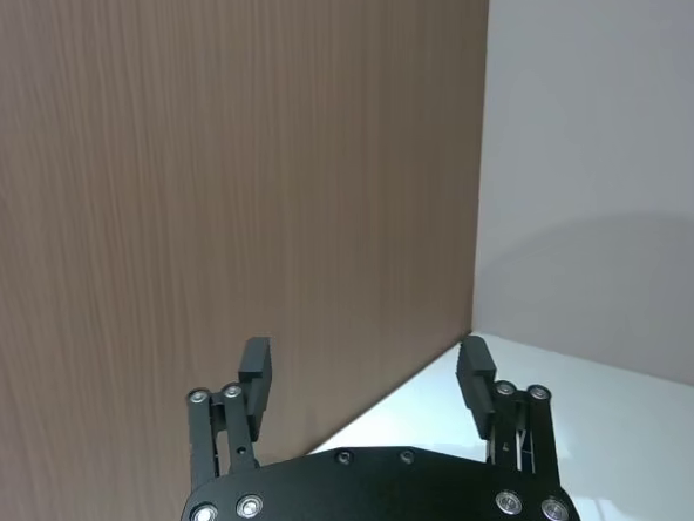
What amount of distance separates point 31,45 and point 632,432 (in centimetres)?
67.1

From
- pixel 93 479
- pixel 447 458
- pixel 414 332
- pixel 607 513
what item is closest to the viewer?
pixel 447 458

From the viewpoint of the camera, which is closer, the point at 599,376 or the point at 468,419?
the point at 468,419

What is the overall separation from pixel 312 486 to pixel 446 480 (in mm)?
38

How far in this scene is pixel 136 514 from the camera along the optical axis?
1.164 ft

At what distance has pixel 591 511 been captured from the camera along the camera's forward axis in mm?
422

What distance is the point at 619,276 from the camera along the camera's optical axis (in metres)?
0.666

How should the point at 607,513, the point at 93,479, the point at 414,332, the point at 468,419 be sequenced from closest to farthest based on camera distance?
the point at 93,479 < the point at 607,513 < the point at 468,419 < the point at 414,332

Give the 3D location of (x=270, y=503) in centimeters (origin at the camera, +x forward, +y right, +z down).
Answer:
(12.6, -2.1, 6.6)

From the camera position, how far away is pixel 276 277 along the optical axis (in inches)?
17.08

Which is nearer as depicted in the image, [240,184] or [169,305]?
[169,305]

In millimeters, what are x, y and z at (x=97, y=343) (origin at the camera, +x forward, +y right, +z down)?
(311, -169, 56)

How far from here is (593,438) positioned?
0.529 meters

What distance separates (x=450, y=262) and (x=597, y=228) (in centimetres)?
21.7

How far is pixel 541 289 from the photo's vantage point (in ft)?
2.428

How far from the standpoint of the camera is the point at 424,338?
2.290 ft

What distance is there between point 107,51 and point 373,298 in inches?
15.08

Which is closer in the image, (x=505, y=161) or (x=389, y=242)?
(x=389, y=242)

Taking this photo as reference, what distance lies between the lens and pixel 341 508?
0.123m

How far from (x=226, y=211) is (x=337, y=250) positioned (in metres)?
0.153

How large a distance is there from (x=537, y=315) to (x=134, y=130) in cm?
66.0

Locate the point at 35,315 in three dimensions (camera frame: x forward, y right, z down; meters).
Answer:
(0.278, -0.189, 0.033)

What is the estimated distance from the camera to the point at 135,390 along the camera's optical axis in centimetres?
33.8
